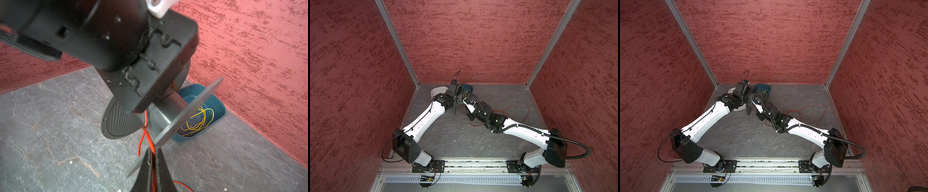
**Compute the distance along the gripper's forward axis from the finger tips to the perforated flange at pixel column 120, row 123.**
about 7.0 cm

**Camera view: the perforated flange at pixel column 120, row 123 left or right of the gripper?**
left

